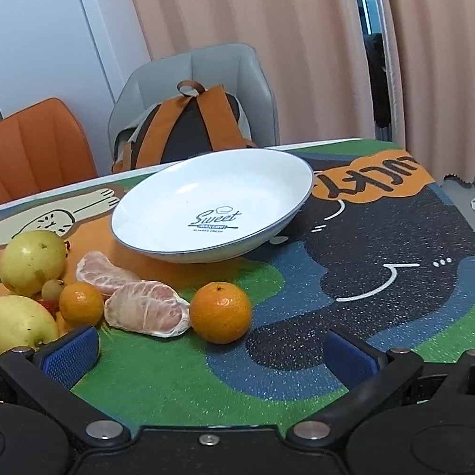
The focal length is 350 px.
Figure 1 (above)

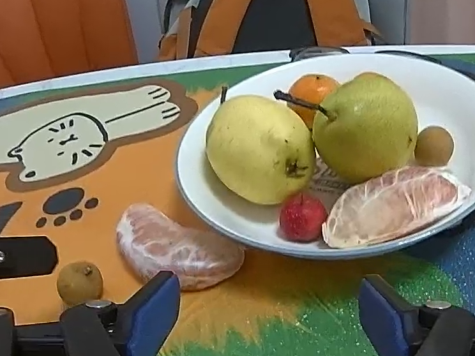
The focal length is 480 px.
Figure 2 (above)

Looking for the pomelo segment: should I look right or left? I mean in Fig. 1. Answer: left
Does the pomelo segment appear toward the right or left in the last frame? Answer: right
